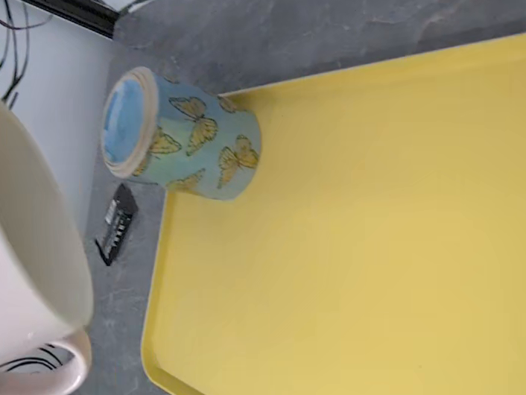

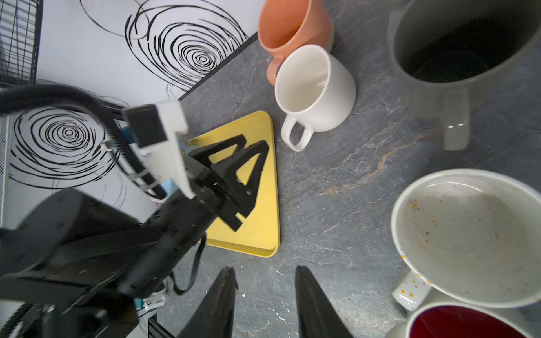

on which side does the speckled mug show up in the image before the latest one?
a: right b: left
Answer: b: left
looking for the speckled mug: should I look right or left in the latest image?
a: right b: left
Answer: a: right
